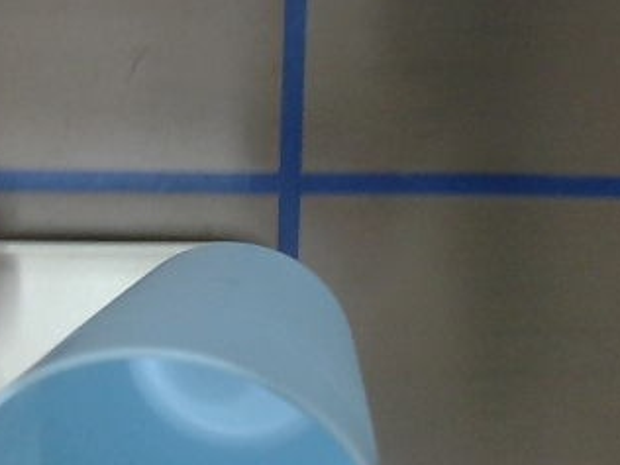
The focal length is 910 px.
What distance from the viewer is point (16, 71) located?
1.321 ft

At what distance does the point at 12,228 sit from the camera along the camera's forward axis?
0.41m

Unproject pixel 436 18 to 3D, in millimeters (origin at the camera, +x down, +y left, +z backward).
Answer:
(-96, -57, -408)

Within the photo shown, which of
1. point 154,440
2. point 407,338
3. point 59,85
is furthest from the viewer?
point 407,338

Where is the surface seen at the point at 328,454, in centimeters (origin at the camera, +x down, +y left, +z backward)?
(5.1, -0.4, -21.1)

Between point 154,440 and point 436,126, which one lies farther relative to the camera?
point 436,126

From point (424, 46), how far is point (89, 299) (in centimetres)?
19.1

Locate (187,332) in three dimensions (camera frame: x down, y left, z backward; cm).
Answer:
(1.8, 2.2, -16.1)

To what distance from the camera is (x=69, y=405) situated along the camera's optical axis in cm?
20.7

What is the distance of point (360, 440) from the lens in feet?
0.50

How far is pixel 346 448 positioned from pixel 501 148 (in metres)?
0.29

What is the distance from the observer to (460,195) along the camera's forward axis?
1.383 feet

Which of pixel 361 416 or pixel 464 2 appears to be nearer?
pixel 361 416

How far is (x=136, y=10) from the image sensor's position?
40.1 centimetres

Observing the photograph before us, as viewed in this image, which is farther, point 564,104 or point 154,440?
point 564,104

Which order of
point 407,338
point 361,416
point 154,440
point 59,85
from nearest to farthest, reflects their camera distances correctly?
point 361,416 → point 154,440 → point 59,85 → point 407,338

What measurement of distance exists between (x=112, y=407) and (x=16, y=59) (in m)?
0.23

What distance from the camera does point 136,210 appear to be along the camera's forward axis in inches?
16.35

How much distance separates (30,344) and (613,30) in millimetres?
303

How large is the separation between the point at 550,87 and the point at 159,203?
186 mm

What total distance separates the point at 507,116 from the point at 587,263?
81 mm

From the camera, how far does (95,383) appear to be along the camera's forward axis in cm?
21.5

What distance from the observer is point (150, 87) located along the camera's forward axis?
40.7cm
